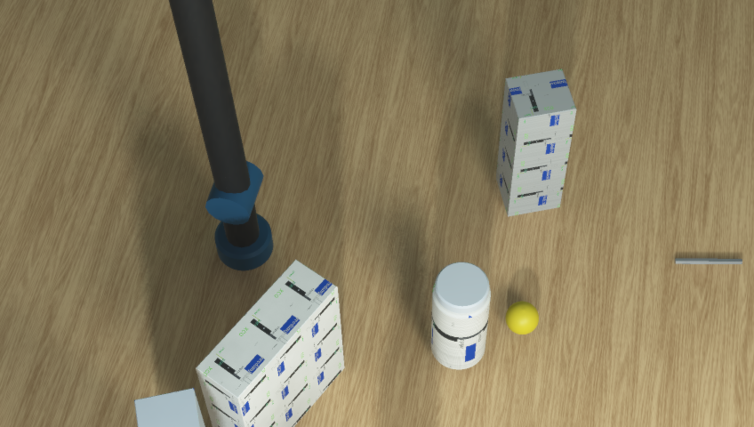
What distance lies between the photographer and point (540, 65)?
1.856 m

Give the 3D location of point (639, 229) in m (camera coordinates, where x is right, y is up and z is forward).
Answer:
(0.331, -0.020, 1.708)

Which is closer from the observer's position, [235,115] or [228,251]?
[235,115]

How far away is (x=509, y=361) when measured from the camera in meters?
1.610

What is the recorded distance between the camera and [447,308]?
58.69 inches

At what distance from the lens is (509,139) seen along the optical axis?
63.82 inches

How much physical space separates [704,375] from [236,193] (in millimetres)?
588

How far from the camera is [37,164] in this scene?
1.781 meters

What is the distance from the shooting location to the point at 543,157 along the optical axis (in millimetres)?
1626

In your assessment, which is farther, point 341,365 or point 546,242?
point 546,242

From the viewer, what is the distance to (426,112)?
1.815 metres

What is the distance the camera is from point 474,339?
1544mm

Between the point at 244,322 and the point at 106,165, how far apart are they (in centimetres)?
44.9

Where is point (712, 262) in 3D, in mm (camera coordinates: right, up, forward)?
(414, -61, 1674)

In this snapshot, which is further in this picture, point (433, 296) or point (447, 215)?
point (447, 215)

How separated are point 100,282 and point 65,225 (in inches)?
3.96

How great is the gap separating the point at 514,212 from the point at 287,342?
42.6cm
